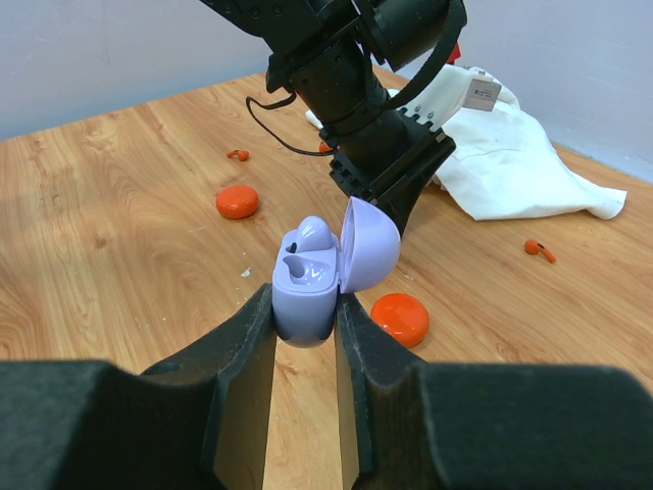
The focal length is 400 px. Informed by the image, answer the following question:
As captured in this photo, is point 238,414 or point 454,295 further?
point 454,295

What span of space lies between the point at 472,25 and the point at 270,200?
45.7cm

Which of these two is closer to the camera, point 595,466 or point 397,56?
point 595,466

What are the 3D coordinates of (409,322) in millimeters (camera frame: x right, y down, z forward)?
(70, 65, 322)

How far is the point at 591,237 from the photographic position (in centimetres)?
42.4

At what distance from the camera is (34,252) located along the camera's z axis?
1.389 ft

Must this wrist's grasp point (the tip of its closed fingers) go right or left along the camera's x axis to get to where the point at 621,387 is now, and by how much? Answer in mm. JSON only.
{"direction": "right", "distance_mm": 32}

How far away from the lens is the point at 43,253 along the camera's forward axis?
422 millimetres

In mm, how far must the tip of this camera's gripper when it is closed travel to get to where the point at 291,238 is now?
22

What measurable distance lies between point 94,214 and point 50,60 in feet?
1.090

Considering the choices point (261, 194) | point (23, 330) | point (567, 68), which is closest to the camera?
point (23, 330)

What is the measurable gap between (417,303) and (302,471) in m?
0.156

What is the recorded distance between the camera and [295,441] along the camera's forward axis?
0.276m

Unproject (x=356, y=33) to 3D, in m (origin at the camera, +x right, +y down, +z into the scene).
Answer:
(0.022, -0.140, 0.264)

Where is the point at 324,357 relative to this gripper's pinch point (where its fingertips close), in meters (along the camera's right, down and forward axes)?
(0.008, 0.075, 0.175)

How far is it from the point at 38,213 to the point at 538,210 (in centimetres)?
58.4

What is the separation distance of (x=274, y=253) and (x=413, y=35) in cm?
24.1

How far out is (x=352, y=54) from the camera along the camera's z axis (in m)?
0.274

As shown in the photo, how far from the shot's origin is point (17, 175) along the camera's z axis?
0.538 meters

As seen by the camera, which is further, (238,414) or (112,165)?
(112,165)

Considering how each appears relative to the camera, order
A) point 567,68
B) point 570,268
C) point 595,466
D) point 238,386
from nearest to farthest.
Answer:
point 595,466, point 238,386, point 570,268, point 567,68

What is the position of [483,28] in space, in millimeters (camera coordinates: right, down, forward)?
(254, -341, 626)

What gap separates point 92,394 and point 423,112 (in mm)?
345

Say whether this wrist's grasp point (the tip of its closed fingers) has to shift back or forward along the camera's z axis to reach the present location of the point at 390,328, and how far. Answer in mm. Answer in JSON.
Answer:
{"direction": "forward", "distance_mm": 170}

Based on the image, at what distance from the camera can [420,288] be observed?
0.377m

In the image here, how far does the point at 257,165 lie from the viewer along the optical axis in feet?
1.777

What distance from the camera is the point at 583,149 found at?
0.576 meters
